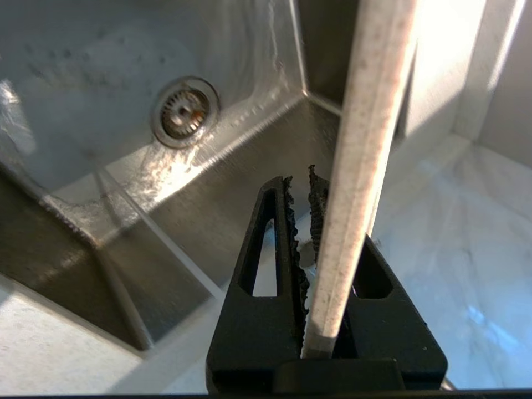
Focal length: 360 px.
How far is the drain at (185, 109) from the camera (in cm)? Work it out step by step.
Physical size ≈ 11.5 cm
Edge pixels: (157, 137), (210, 86)
Apparent size = √((210 - 157)² + (137 - 86)²) = 74 px
Distance = focal length · physical size / apparent size = 360 · 11.5 / 74 = 55.9 cm
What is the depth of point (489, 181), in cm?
63.3
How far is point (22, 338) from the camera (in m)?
0.31
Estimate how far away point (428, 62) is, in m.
0.50
